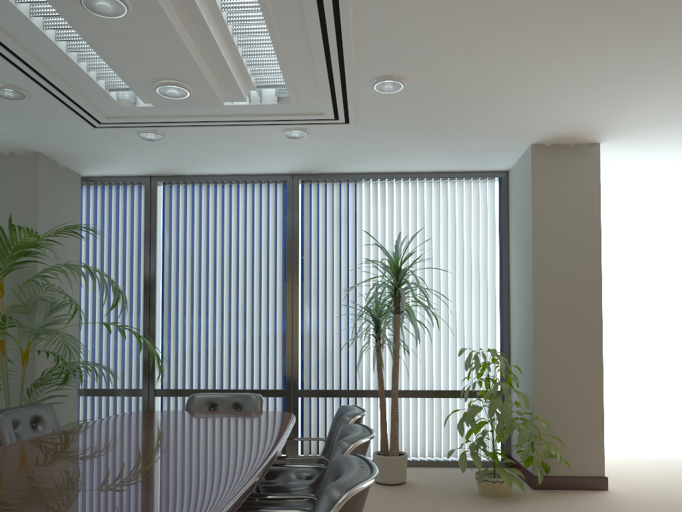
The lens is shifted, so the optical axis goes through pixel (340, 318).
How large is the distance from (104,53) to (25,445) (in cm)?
222

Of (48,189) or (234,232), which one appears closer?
(48,189)

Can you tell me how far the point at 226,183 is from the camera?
20.7 ft

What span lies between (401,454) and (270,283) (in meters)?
2.26

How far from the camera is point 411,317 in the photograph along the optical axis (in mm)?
5022

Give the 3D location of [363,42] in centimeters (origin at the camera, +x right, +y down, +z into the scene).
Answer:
(13, -161, 342)

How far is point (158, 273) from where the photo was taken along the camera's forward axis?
6.29 meters

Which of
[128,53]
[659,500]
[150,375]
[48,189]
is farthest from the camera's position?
[150,375]

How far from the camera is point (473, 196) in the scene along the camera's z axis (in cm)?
621

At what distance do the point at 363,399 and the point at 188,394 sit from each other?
1836 mm

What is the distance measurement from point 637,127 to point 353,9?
2.92 m

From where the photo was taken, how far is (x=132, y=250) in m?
6.38

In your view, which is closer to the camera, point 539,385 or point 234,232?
point 539,385

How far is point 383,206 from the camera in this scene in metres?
6.22

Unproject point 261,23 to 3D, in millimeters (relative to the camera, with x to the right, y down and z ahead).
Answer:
(-439, -1624, 3237)

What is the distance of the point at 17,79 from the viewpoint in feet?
12.9

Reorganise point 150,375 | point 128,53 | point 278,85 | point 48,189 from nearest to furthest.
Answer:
point 128,53
point 278,85
point 48,189
point 150,375

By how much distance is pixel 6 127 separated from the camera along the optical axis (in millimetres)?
4814

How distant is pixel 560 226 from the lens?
5188mm

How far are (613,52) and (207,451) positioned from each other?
10.8ft

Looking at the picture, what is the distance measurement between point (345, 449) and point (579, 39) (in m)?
2.69

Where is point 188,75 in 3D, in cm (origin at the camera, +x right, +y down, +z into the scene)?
(-89, -142, 344)

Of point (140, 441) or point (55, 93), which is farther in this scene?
point (55, 93)
